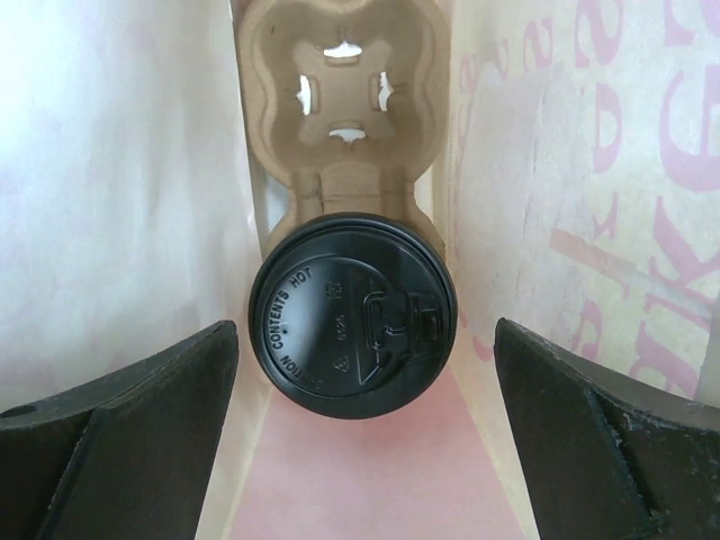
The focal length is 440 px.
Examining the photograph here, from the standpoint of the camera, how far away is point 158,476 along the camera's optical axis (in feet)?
0.309

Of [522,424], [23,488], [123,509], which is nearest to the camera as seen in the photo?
[23,488]

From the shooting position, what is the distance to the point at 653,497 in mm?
67

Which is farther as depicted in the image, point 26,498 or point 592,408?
point 592,408

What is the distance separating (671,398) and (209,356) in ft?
0.360

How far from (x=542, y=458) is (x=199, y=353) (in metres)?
0.092

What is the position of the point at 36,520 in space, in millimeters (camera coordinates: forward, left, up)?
(64, 48, -35)

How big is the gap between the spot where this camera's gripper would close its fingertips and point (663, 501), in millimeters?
97

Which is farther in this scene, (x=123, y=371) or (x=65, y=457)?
(x=123, y=371)

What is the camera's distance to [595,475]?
84 mm

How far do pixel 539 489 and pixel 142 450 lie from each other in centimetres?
9.4

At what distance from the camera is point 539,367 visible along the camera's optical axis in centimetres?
11.1

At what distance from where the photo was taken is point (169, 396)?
0.326 ft

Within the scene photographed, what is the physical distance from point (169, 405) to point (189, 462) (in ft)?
0.068

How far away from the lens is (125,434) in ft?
0.268

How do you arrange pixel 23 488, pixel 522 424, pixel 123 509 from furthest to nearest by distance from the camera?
1. pixel 522 424
2. pixel 123 509
3. pixel 23 488

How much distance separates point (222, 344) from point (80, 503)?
0.067m

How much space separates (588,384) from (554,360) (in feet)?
0.051

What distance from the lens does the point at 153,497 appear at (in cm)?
9.2

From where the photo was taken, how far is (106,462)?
76mm

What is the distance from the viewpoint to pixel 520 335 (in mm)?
127

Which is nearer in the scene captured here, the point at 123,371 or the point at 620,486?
the point at 620,486

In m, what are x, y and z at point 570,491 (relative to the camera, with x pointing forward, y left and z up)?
(0.094, -0.043, -0.046)

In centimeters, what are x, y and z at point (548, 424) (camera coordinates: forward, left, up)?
(10.6, -4.3, -3.6)

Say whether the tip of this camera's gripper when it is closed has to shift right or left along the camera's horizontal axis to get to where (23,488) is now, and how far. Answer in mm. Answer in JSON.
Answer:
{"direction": "left", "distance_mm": 45}

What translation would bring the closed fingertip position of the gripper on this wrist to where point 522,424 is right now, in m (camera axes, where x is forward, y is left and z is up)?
(-0.026, -0.045, -0.024)
